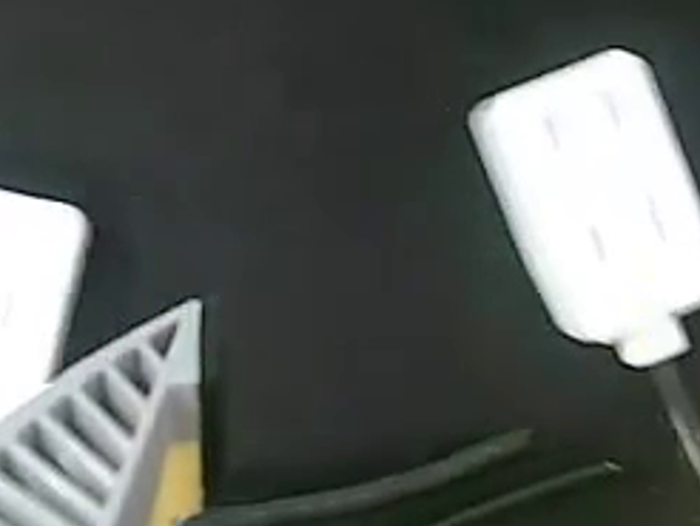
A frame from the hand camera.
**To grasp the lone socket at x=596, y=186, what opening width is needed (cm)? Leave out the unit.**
3.5

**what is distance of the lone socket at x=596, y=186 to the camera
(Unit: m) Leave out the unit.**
0.240

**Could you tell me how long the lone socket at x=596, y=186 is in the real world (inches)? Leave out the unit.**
2.3

